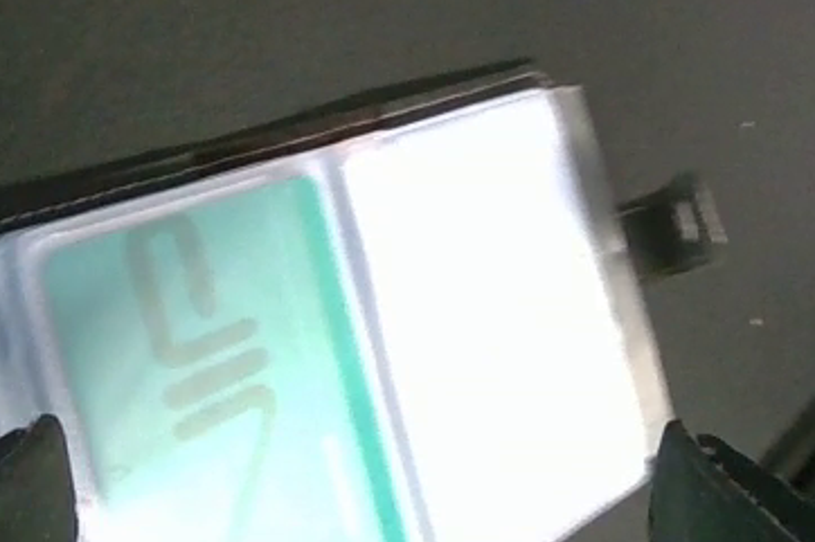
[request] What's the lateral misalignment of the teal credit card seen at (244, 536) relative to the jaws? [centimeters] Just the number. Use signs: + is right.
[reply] -2.0
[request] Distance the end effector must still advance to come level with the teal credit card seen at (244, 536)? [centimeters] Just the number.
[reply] 3.3
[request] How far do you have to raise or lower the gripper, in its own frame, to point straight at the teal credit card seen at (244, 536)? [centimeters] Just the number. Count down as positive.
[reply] 4.6
